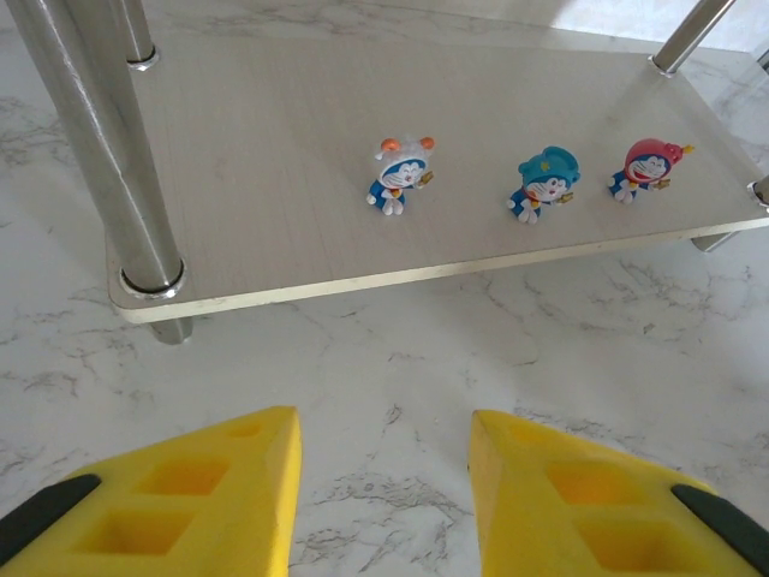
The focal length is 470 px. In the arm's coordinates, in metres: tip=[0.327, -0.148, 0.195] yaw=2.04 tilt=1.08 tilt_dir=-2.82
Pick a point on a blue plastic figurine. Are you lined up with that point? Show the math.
Blue plastic figurine: at (550, 173)
Going straight down, the gripper lands at: (298, 514)
Offset right in the image ≈ 0.115 m
Offset up in the image ≈ 0.172 m
Image right, in the arm's axes = (cos(yaw), sin(yaw)) = (cos(2.04), sin(2.04)) = (-0.452, 0.892)
Image up, in the arm's axes = (-sin(yaw), cos(yaw)) = (-0.892, -0.452)
Move = offset right · image right + offset up · image up = 0.115 · (-0.452, 0.892) + 0.172 · (-0.892, -0.452) = (-0.205, 0.025) m
Goal = tip + move = (0.327, -0.148) + (-0.205, 0.025) = (0.122, -0.123) m
Distance to move = √((-0.205)² + 0.025²) = 0.207 m
Lined up (within 0.02 m)? 0.207 ≥ 0.02, so no
